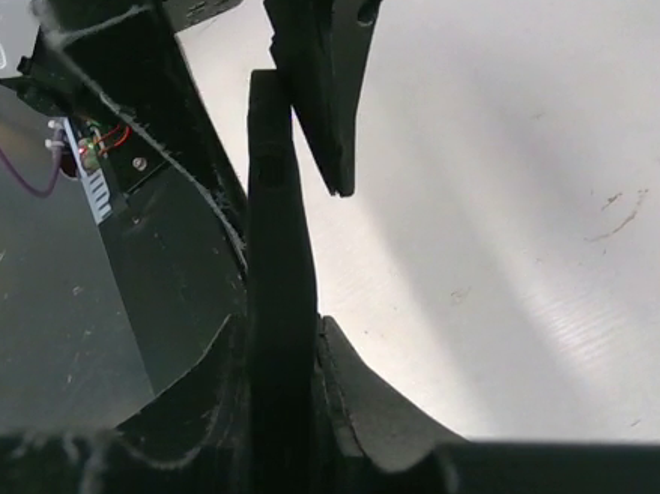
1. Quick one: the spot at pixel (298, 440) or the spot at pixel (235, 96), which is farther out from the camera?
spot at pixel (235, 96)
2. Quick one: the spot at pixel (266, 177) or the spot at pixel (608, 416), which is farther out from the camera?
spot at pixel (608, 416)
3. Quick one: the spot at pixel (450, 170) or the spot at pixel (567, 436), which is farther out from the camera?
spot at pixel (450, 170)
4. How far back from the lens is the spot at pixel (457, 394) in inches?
16.1
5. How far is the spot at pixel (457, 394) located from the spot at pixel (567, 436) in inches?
2.9
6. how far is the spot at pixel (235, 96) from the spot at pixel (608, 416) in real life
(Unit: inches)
15.5
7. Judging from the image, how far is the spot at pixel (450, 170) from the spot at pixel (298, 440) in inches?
14.1
